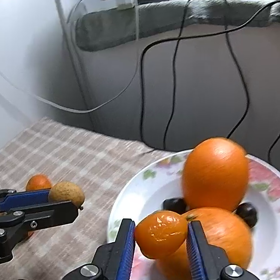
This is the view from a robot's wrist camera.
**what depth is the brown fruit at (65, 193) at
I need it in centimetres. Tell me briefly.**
The brown fruit at (65, 193) has a depth from the camera of 17.3cm.

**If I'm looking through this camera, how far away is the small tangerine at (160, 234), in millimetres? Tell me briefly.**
The range from the camera to the small tangerine at (160, 234) is 110mm.

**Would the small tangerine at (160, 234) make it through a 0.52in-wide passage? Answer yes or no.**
No.

